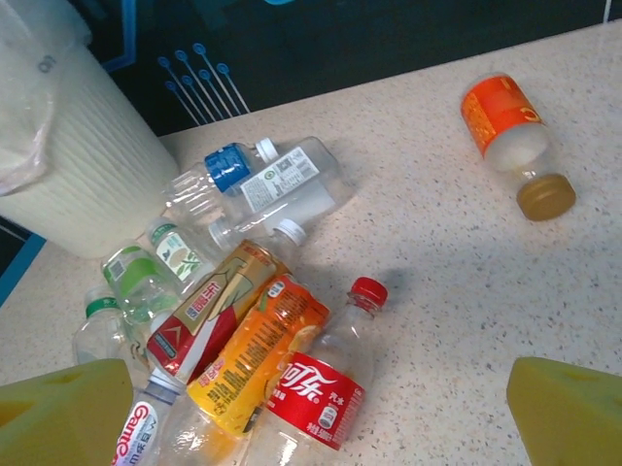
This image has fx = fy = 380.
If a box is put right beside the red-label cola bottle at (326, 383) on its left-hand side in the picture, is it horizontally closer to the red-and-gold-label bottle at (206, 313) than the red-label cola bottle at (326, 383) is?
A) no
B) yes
B
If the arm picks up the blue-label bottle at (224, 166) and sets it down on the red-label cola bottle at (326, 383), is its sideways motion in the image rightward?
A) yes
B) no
A
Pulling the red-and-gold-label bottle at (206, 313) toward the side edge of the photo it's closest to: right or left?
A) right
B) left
B
